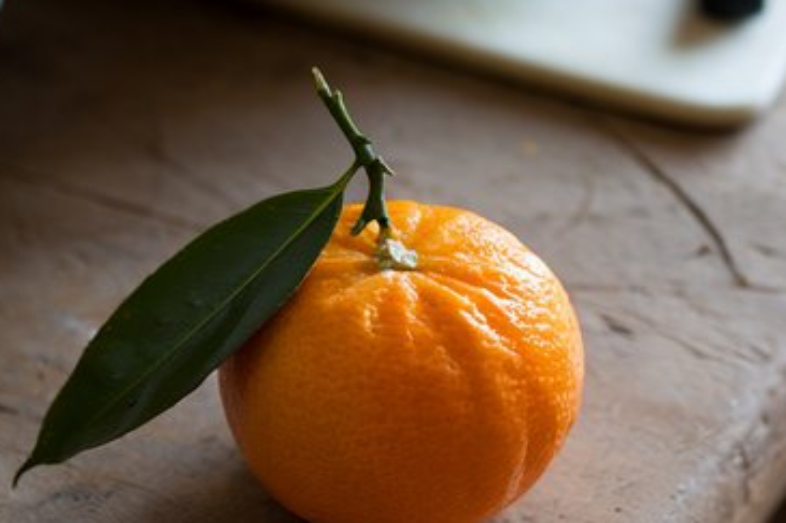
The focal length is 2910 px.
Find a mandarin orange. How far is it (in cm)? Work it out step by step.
Pixel: (410, 382)
Endpoints: (255, 472), (560, 287)
Span in pixels = √((560 - 255)² + (472 - 287)²) = 357 px
Physical span ≈ 6.3 cm
Distance from the camera = focal length × physical span / span in pixels = 2910 × 6.3 / 357 = 51.4 cm
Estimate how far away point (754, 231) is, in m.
0.611
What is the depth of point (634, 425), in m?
0.564
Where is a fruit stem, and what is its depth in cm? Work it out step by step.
Pixel: (373, 179)
Endpoints: (319, 69), (401, 267)
Span in pixels = √((401 - 319)² + (267 - 69)²) = 214 px
Physical span ≈ 3.8 cm
Distance from the camera = focal length × physical span / span in pixels = 2910 × 3.8 / 214 = 51.7 cm
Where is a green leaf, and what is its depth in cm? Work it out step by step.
Pixel: (186, 319)
Endpoints: (13, 478), (345, 177)
Span in pixels = √((345 - 13)² + (478 - 177)²) = 448 px
Physical span ≈ 7.9 cm
Distance from the camera = focal length × physical span / span in pixels = 2910 × 7.9 / 448 = 51.3 cm
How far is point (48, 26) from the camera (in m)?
0.682
